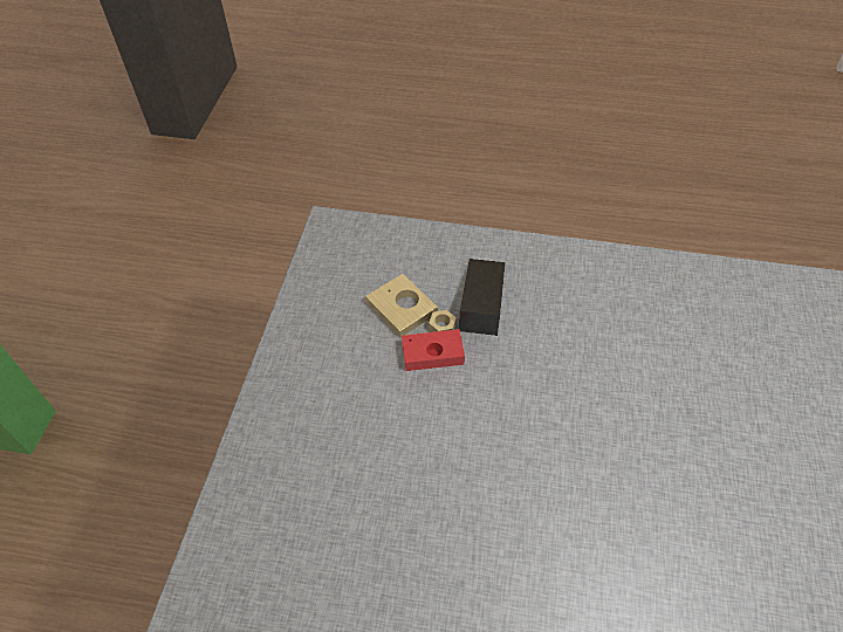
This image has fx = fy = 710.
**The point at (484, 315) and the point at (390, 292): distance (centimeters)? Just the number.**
17

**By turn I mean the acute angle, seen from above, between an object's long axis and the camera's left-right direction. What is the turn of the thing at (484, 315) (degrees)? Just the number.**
81

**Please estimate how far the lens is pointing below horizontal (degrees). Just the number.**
53

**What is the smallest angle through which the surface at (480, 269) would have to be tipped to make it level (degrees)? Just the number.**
19

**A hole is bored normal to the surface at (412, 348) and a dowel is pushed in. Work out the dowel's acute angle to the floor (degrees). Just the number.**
90

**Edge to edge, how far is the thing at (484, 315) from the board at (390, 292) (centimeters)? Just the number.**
4

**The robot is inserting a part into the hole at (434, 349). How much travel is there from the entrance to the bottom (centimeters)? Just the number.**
2

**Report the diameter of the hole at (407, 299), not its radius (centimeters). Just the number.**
4

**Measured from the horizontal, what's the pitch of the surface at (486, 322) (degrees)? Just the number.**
90

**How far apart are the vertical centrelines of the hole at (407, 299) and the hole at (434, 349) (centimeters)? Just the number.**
11

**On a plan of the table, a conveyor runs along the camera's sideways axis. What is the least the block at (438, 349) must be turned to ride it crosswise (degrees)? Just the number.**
83

